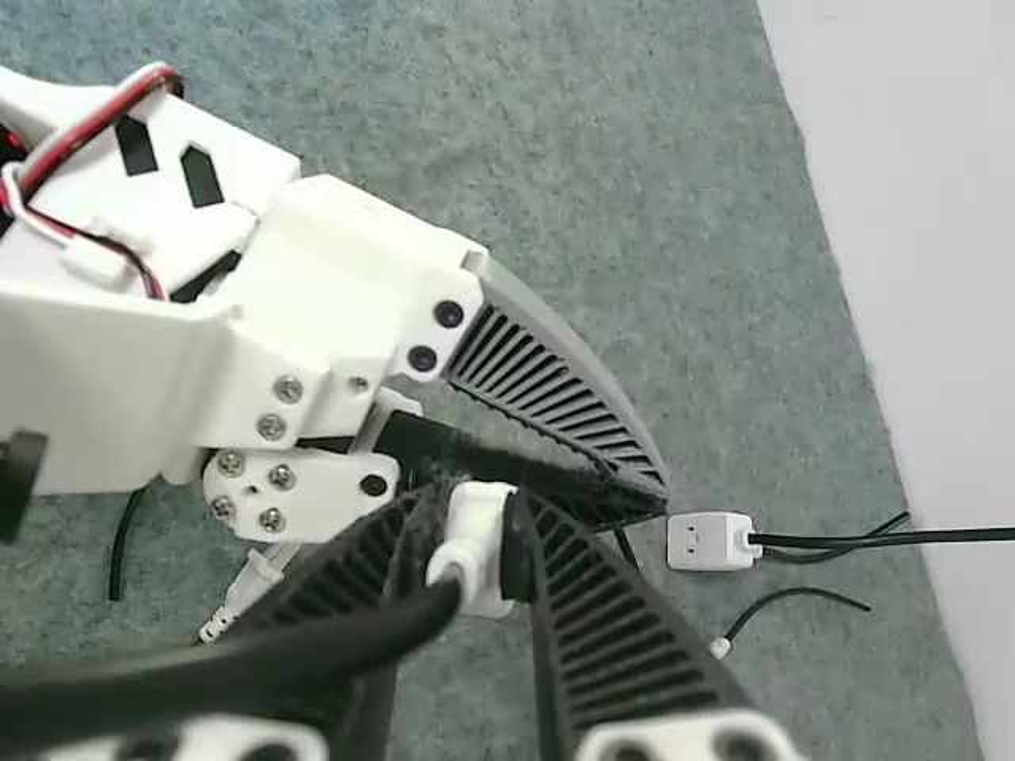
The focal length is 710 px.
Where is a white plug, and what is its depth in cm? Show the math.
Pixel: (703, 539)
Edges: (714, 512), (714, 569)
Size in the image = 569 - 512 = 57 px
Actual size ~ 2.9 cm
Distance from the camera = focal length * actual size / size in the image = 710 * 2.9 / 57 = 36.1 cm
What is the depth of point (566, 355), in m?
0.152
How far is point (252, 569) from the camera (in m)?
0.306
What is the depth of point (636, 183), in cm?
46.3
